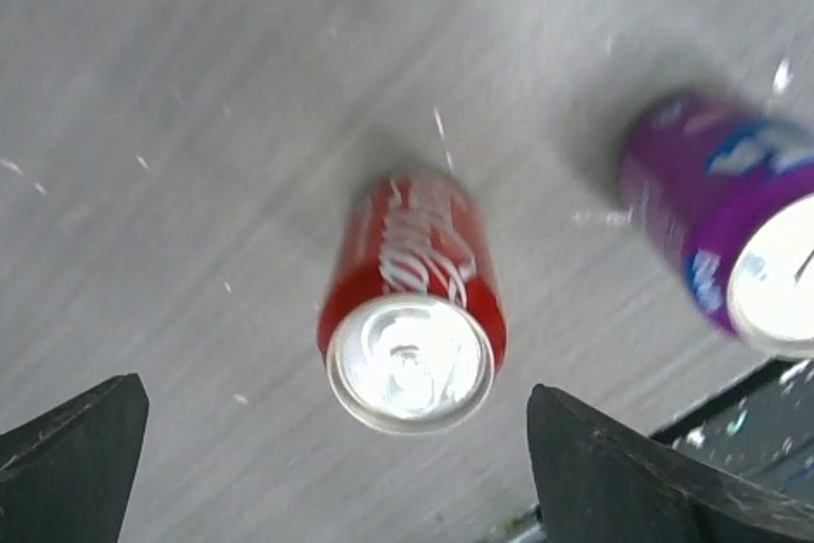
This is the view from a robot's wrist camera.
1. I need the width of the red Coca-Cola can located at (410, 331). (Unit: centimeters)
6.0
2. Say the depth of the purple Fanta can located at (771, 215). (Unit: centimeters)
18.6
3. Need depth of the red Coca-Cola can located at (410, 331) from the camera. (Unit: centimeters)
21.3
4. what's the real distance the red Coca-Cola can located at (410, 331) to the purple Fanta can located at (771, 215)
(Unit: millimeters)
107
